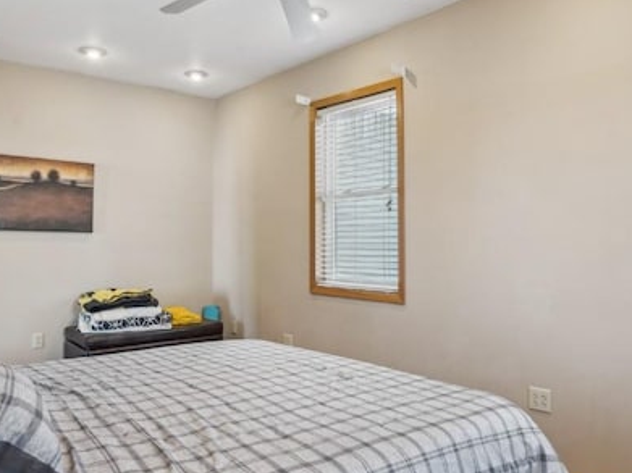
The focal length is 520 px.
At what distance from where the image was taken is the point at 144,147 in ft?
15.2

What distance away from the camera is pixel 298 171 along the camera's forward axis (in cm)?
416

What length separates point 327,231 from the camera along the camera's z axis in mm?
3984

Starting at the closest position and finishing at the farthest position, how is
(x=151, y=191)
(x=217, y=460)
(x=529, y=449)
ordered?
(x=217, y=460) < (x=529, y=449) < (x=151, y=191)

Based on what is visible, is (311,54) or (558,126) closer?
(558,126)

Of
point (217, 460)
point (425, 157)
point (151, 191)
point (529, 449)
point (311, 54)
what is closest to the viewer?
point (217, 460)

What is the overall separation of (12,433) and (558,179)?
8.27ft

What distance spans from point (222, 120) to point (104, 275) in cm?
179

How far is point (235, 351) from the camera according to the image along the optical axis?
2790 mm

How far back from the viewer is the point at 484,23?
9.77ft

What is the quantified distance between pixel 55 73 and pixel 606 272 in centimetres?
408

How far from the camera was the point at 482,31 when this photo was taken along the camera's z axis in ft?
9.79

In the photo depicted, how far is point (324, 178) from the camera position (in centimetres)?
399

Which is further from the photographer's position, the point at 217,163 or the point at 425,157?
the point at 217,163

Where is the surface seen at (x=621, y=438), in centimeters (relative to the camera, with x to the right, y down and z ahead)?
(141, 94, 238)

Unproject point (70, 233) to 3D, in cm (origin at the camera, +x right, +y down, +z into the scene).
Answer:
(-198, -2, 419)

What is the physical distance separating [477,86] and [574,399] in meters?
1.75

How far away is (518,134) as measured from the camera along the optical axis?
281 cm

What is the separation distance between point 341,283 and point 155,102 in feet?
7.82

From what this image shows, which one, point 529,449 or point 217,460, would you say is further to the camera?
point 529,449

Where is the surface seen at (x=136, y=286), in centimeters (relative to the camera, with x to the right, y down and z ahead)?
(-157, 44, 454)

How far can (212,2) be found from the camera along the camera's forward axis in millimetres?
3063

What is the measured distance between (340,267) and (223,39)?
1782mm
